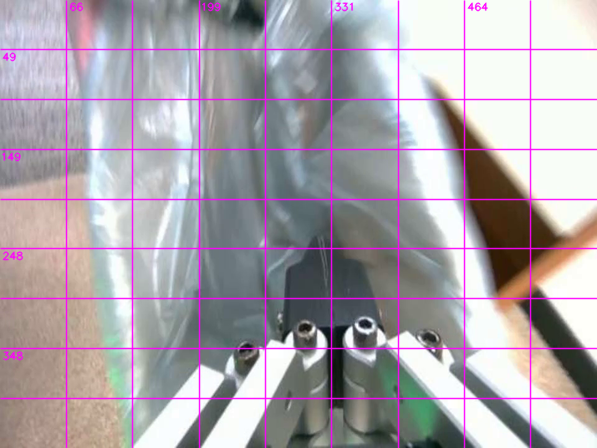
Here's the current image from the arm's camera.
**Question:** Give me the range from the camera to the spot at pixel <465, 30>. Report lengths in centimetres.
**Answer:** 31.2

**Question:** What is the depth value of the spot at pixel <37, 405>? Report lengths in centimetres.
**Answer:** 31.2

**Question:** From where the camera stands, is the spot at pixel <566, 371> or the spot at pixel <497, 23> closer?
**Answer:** spot at pixel <497, 23>

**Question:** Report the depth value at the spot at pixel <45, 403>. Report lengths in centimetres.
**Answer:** 31.6

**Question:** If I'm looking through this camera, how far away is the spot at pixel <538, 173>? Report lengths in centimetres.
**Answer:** 28.2

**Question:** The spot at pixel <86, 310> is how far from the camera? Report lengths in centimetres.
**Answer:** 37.3

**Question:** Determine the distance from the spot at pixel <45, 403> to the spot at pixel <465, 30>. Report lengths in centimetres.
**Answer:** 52.6

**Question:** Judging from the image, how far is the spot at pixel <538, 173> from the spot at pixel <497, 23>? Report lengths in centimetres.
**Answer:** 11.3

